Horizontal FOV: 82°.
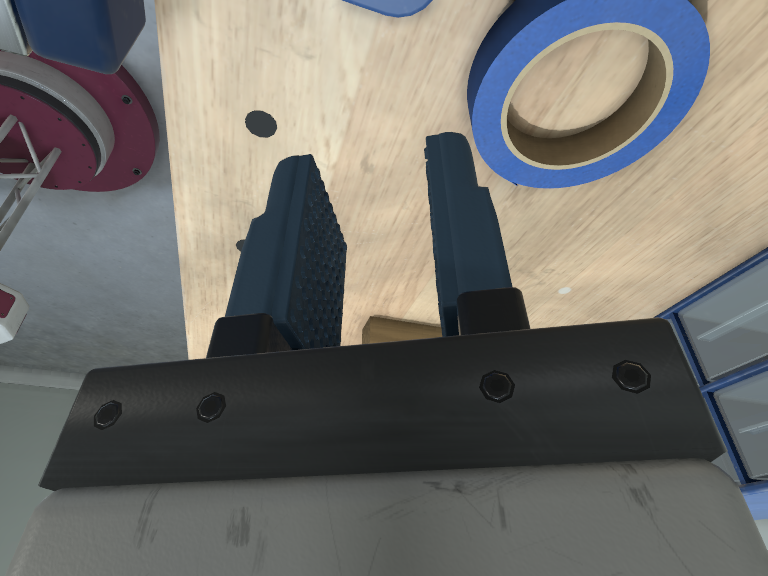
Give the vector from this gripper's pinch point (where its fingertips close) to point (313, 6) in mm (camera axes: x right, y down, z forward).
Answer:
(-33, -108, 82)

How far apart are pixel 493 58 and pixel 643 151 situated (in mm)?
109

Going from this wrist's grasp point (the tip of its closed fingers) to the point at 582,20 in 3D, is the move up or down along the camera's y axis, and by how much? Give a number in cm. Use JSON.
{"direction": "up", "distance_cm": 9.0}

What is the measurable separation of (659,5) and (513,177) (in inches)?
4.04

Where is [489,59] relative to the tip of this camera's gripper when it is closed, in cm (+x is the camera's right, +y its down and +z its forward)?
(5.1, -8.3, 8.4)

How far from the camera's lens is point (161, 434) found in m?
0.07

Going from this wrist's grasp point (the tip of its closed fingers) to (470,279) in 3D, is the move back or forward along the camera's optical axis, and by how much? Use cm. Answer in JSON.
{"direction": "back", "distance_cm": 4.7}

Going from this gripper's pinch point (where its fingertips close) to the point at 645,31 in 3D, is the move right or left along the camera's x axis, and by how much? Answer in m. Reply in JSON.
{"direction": "right", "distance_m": 0.117}

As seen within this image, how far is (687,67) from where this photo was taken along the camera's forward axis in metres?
0.21

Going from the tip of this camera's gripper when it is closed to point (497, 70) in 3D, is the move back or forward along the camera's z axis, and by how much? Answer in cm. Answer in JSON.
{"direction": "forward", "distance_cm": 8.3}

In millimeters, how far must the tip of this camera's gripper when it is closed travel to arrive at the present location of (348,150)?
165

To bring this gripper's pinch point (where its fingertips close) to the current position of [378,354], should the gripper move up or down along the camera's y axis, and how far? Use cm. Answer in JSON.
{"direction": "down", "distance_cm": 3.6}

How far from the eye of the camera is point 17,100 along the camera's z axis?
3.407 ft

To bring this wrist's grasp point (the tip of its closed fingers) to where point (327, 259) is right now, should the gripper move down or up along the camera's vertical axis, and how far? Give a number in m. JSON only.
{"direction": "down", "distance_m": 0.018}

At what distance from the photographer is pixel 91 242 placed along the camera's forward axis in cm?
170.9

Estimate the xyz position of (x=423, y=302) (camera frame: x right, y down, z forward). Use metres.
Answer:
(0.038, 0.014, 0.429)

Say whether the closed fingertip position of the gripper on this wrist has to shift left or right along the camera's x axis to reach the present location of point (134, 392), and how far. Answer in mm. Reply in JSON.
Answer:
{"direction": "left", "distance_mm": 40}

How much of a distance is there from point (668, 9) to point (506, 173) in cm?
10.2

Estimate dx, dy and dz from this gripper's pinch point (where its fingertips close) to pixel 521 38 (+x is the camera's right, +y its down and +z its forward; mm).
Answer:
(63, -86, 71)

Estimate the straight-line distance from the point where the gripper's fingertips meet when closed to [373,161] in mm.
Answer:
169
